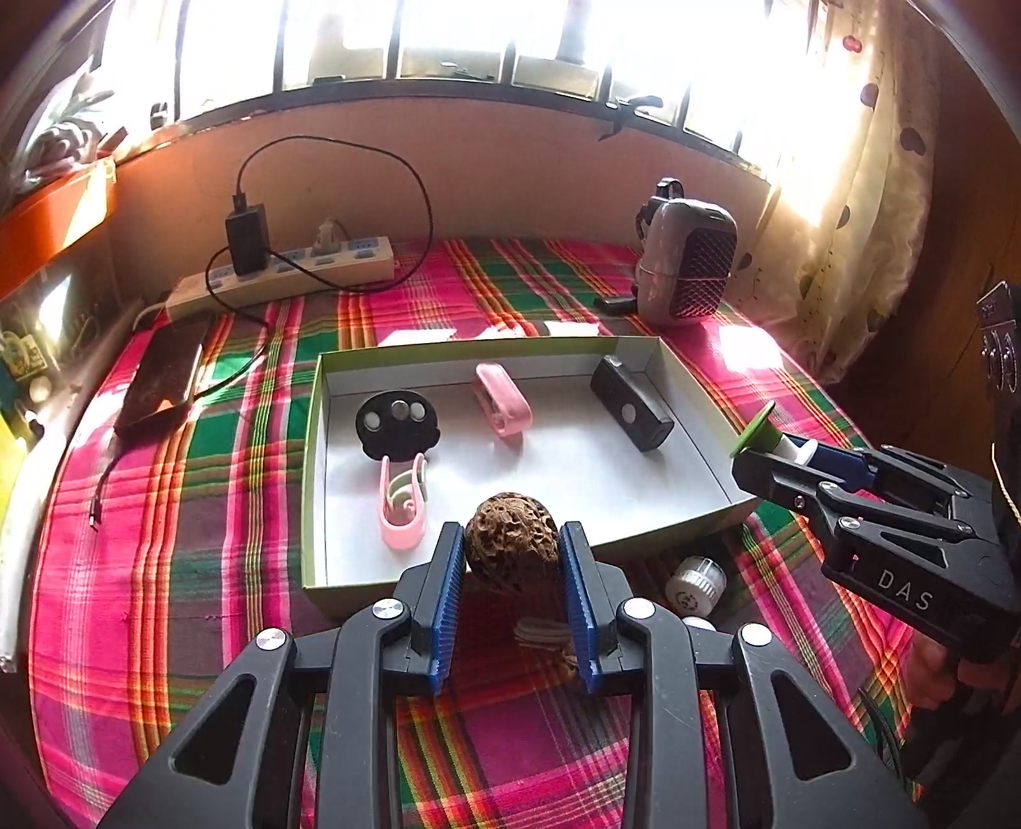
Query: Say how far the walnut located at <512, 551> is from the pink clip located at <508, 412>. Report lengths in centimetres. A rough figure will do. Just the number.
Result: 12
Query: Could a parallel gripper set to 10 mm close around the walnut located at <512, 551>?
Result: No
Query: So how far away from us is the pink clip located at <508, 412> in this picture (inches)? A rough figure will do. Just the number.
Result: 9
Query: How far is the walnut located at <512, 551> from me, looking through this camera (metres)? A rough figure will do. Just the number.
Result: 0.11
